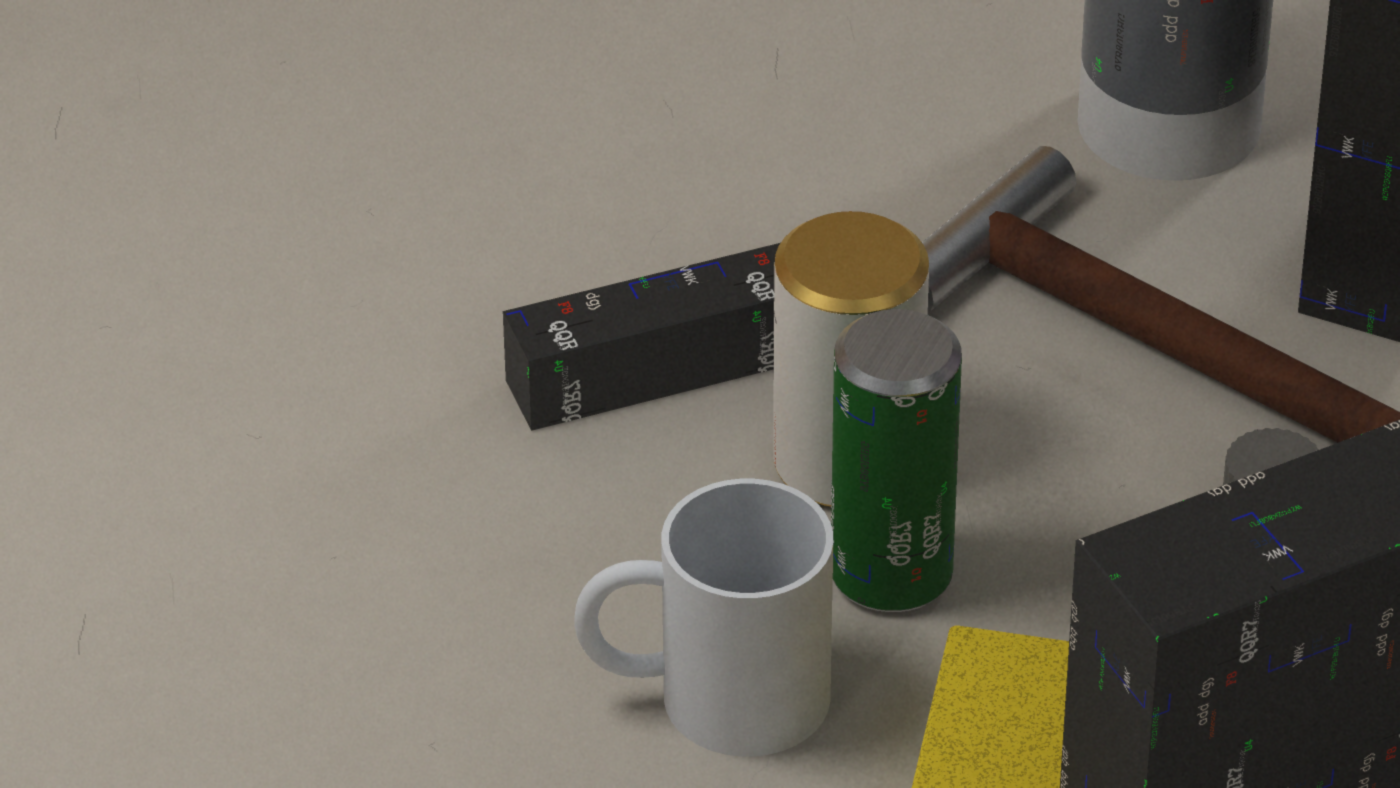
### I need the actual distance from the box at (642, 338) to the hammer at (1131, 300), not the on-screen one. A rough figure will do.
It's about 0.2 meters.

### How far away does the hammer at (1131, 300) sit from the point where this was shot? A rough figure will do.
It's roughly 2.2 meters from the lens.

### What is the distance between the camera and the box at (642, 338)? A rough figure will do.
The box at (642, 338) sits about 2.2 meters away.

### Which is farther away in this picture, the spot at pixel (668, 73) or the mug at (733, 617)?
The spot at pixel (668, 73) is farther.

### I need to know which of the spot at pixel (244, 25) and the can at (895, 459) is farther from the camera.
Farther: the spot at pixel (244, 25)

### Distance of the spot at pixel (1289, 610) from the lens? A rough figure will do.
The spot at pixel (1289, 610) sits about 1.8 meters away.

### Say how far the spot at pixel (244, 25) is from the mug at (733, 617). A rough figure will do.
My estimate is 0.6 meters.

